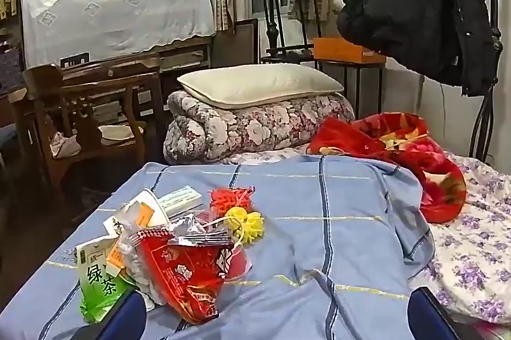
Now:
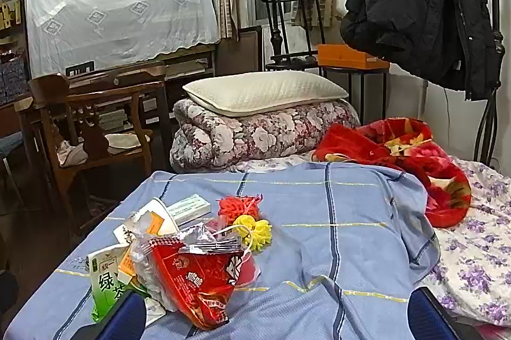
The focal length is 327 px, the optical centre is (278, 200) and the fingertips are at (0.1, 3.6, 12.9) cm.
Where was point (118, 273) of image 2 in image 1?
[107, 265]
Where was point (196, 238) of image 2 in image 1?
[186, 229]
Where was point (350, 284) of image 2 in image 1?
[343, 279]
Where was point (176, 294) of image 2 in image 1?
[165, 287]
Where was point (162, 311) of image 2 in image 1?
[151, 305]
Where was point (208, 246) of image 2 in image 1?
[198, 237]
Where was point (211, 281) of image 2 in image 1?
[200, 274]
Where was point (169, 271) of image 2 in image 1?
[158, 263]
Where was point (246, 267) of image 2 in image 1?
[237, 260]
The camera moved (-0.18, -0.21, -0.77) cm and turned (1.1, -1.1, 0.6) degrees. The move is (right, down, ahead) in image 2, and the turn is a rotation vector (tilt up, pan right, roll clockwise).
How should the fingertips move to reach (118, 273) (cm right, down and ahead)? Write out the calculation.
Match in image 1: (107, 265)
Lens distortion: too large to triangulate
Estimated depth ≈ 31.0 cm
Right of the camera ≈ -16.9 cm
Down from the camera ≈ 7.7 cm
From the fingertips = (right, down, depth) - fingertips = (-16.9, 7.7, 31.0) - (0.1, 3.6, 12.9) = (-17.0, 4.1, 18.1) cm
Would closing now pinch that exact spot? no
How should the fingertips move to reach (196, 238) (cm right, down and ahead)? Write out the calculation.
Match in image 1: (186, 229)
Lens distortion: small
With the camera's turn undone = (186, 229) rotated by (-1.1, 1.1, -0.6) degrees = (193, 236)
Shift in x = 193 - 196 = -3 px, too small to triangulate
Estimated depth ≈ 30.4 cm
Right of the camera ≈ -7.8 cm
Down from the camera ≈ 3.6 cm
From the fingertips = (right, down, depth) - fingertips = (-7.8, 3.6, 30.4) - (0.1, 3.6, 12.9) = (-7.9, 0.0, 17.5) cm
Would closing now pinch that exact spot? no
